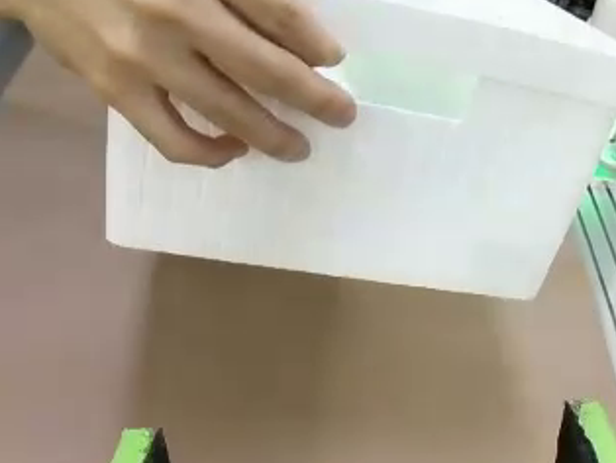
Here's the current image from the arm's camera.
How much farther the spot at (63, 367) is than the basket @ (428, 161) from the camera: 0.149m.
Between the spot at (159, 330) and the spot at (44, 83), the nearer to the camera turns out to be the spot at (159, 330).
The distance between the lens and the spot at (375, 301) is 0.576m.
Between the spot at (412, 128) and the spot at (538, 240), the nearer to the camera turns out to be the spot at (412, 128).
